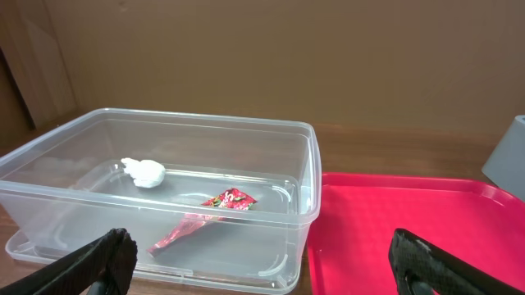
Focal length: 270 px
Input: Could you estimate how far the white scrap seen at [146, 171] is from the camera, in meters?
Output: 0.381 m
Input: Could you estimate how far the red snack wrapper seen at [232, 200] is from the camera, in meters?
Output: 0.350 m
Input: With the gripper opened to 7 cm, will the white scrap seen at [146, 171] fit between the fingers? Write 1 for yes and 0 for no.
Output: 1
